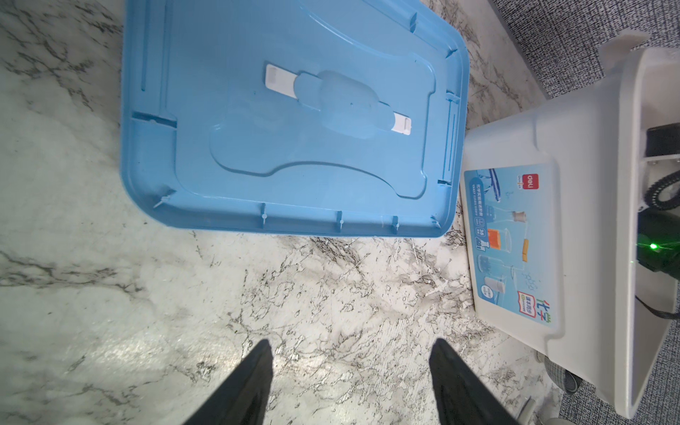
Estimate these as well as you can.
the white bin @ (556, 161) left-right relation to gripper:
Right.
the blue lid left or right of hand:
Left.
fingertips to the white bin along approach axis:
166 mm.
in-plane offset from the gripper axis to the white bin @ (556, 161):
Right: 203 mm and up: 30 mm.
